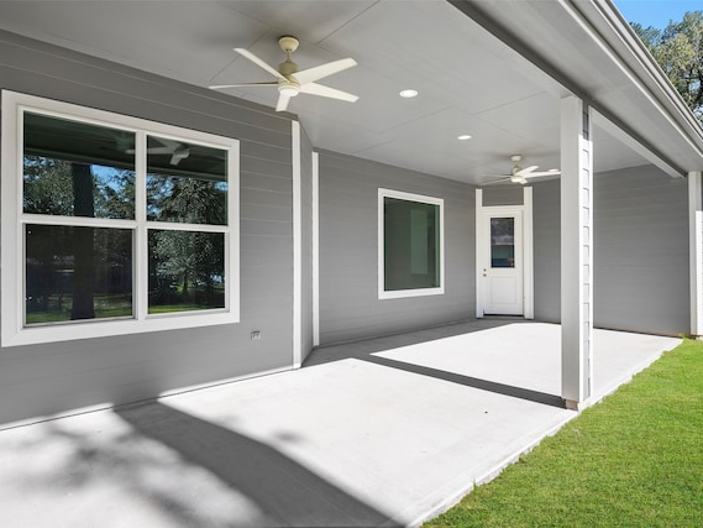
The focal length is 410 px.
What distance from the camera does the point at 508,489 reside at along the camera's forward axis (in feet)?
6.75

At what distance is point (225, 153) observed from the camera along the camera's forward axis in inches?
151

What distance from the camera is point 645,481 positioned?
214cm

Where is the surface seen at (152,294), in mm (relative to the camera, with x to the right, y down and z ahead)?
(-1692, 261, 3398)

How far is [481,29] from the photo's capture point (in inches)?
93.6

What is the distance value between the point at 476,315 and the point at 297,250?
4941 mm

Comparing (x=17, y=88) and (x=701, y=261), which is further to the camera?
(x=701, y=261)

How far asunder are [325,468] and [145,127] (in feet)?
9.69

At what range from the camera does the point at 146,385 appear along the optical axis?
3268 mm

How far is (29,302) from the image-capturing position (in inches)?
111

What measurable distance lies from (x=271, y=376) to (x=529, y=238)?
5930 mm

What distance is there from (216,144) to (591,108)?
3234 millimetres

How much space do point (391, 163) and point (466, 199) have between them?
2.26 metres

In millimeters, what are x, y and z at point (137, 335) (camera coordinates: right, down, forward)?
(-1735, 580, 3241)

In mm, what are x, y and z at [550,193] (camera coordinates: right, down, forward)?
(3668, -1305, 7612)

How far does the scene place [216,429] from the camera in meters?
2.71

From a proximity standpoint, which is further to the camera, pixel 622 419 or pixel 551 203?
pixel 551 203

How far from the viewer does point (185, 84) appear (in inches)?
139

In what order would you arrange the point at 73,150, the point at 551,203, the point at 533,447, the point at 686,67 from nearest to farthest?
1. the point at 533,447
2. the point at 73,150
3. the point at 551,203
4. the point at 686,67

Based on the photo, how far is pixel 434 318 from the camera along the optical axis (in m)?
7.19

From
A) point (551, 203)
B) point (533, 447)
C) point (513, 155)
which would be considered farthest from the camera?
point (551, 203)

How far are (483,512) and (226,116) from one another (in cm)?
365

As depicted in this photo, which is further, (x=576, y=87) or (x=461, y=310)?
(x=461, y=310)
